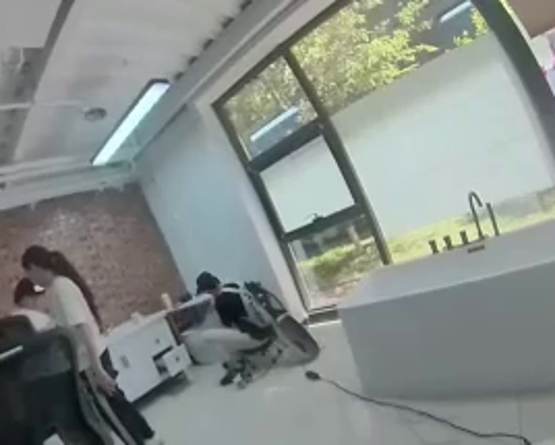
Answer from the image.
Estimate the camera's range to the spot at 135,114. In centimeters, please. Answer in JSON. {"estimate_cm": 417.5}
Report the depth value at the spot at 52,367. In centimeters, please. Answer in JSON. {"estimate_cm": 134.6}
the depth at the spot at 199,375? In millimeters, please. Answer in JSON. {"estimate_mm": 5106}
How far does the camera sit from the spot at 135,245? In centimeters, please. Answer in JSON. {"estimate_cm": 596.5}
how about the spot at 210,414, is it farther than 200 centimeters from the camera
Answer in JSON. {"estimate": true}
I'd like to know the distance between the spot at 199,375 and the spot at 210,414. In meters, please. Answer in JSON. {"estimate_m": 1.821}
